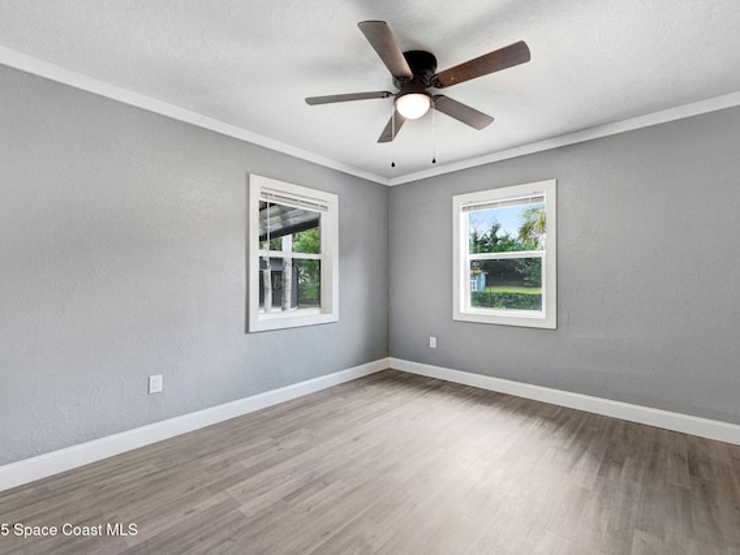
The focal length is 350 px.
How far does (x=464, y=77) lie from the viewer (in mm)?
1884

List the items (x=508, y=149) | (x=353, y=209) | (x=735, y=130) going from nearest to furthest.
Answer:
(x=735, y=130)
(x=508, y=149)
(x=353, y=209)

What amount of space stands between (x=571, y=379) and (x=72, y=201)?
13.7 ft

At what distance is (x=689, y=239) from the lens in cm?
264

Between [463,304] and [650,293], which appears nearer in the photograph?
[650,293]

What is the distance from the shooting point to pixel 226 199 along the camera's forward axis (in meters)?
3.07

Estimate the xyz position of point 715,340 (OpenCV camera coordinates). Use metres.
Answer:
(2.58, 0.47, 2.54)

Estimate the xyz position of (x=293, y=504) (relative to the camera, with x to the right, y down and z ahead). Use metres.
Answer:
(-0.41, 1.22, 1.88)

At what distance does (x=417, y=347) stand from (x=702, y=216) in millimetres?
2971

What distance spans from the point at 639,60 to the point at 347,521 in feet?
10.2

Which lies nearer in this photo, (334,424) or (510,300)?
(334,424)

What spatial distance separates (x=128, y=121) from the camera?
2.54 m

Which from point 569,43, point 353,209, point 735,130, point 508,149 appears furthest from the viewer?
point 353,209

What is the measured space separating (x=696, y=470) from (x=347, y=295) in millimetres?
3218

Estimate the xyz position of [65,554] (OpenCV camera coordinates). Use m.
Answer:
(-1.33, 1.22, 1.56)

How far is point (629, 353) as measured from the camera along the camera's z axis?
2.90 metres

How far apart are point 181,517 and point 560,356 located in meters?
3.17

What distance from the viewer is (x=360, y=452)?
242 cm

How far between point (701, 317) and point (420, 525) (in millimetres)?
2614

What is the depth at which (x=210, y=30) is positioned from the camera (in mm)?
1935

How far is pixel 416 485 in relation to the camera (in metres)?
2.04

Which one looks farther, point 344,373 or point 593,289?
point 344,373

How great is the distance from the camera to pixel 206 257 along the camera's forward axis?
9.67ft
